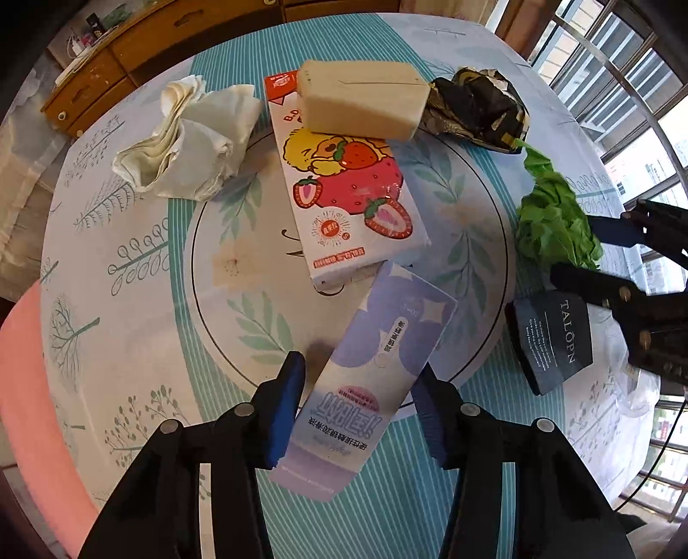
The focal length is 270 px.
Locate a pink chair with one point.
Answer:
(26,388)

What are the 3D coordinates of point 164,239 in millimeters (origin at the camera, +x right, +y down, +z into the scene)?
(-126, -37, 139)

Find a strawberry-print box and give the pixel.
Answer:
(352, 193)

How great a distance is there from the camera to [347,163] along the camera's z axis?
0.10m

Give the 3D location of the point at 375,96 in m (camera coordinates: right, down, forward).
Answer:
(0.008, -0.082, 0.086)

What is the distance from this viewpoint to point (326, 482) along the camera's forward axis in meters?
0.09

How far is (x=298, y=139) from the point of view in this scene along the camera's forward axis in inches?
4.14

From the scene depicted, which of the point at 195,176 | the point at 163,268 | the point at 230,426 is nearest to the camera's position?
the point at 230,426

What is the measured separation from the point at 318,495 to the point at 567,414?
0.17m

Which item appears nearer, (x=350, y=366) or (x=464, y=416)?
(x=464, y=416)

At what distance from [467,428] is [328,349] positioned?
0.268ft

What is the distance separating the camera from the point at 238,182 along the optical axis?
0.14 meters

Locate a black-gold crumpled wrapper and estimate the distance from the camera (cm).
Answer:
[477, 106], 11.1 cm

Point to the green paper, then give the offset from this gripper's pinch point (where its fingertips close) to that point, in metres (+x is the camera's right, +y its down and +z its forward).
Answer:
(551, 216), offset (0.104, -0.077, -0.023)

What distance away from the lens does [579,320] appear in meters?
0.13

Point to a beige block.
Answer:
(361, 102)

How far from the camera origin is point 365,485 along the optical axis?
0.399 feet

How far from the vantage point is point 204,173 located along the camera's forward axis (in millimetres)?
117

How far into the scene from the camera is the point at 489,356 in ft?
0.44

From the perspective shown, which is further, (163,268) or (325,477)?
(163,268)

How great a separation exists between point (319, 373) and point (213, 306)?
0.07 meters

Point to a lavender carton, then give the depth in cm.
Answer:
[386,339], 9.8 cm

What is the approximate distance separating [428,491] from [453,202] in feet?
0.57
